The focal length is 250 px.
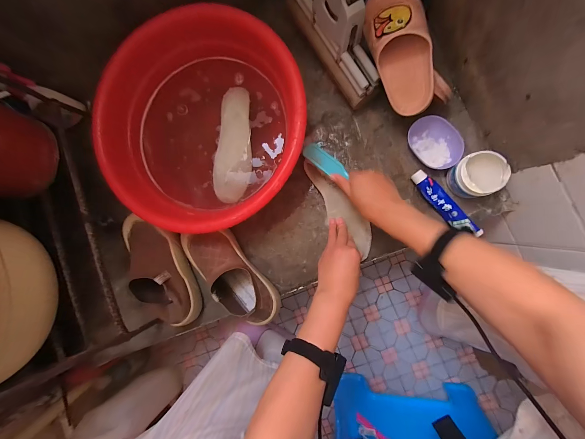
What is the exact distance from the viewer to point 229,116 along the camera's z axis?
1.682 feet

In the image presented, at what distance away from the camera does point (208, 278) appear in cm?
46.5

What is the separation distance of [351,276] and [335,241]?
7.8 cm

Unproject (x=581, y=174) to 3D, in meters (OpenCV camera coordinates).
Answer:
(0.398, -0.062, 0.340)

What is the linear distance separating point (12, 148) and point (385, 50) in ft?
2.10

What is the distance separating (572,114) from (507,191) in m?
0.18

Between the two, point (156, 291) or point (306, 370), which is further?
point (156, 291)

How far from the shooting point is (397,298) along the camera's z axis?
66.2cm

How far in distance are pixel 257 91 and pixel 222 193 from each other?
8.80 inches

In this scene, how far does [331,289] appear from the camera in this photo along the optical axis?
401 mm

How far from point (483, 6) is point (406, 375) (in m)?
0.79

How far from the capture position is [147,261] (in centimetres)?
49.6

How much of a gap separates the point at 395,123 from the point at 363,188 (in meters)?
0.18

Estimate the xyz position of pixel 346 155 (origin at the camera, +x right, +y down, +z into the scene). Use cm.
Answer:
(11.6, -13.7, 52.6)

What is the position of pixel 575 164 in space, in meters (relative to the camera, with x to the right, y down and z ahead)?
(0.390, -0.076, 0.340)

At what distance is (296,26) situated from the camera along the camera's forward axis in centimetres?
53.0

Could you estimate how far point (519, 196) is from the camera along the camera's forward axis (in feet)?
1.49

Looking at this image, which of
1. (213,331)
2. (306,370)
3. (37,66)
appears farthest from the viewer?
(213,331)

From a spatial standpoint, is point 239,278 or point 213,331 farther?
point 213,331

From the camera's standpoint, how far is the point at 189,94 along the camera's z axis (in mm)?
519

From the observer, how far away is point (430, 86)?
16.44 inches

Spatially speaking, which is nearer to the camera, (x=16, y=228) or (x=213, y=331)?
(x=16, y=228)

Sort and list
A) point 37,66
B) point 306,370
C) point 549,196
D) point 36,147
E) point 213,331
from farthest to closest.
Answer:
point 213,331 → point 37,66 → point 36,147 → point 549,196 → point 306,370
